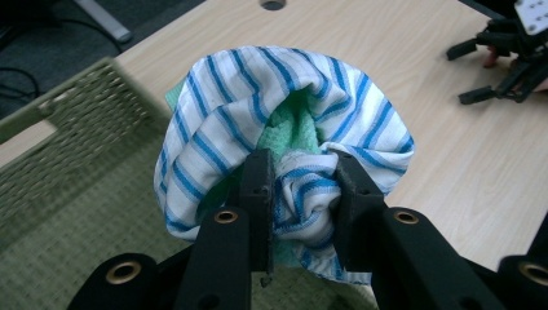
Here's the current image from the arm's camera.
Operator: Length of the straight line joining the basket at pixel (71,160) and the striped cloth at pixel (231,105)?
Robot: 332 millimeters
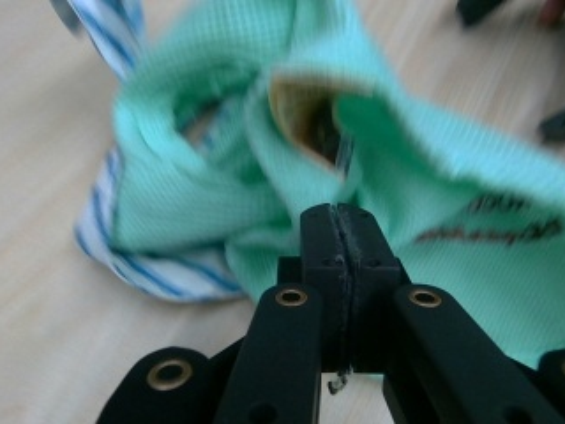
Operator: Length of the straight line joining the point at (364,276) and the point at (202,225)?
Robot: 88 millimeters
